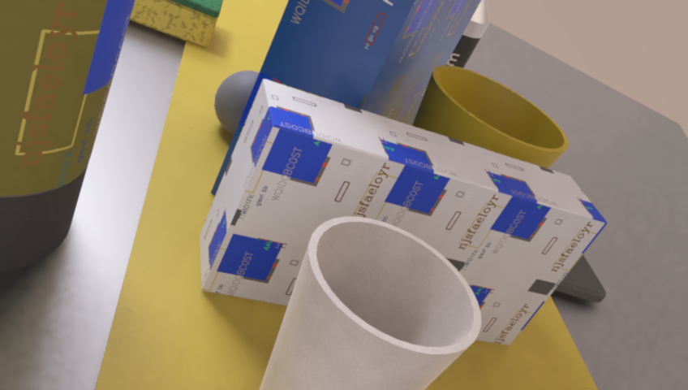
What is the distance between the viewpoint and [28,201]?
259 mm

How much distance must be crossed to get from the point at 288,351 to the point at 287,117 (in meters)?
0.095

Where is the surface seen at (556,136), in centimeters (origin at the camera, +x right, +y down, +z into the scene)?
(12.9, -3.6, 40.7)

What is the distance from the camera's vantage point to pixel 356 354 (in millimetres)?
218

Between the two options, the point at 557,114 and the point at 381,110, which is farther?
the point at 557,114

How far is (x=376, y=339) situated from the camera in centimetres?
21.1

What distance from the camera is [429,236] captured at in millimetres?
317

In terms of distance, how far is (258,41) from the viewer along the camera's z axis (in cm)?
59.1

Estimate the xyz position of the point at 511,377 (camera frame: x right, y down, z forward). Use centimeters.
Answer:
(8.9, 9.7, 35.8)

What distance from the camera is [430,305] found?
0.875ft

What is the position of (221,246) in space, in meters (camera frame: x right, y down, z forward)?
(-0.054, 0.023, 0.297)

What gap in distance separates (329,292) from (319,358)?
2.6cm

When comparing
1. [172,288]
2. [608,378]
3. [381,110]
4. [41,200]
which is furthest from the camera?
[608,378]

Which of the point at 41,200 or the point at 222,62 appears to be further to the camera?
the point at 222,62

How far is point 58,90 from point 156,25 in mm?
297

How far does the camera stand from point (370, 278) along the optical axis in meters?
0.276

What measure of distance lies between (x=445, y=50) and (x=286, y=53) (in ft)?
0.522

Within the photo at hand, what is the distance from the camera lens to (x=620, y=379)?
1.336 feet

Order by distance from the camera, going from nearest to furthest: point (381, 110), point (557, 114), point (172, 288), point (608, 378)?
point (172, 288) < point (381, 110) < point (608, 378) < point (557, 114)

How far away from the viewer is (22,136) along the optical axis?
0.239 meters

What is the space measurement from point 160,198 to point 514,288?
192 mm

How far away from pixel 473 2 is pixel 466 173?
0.176 m
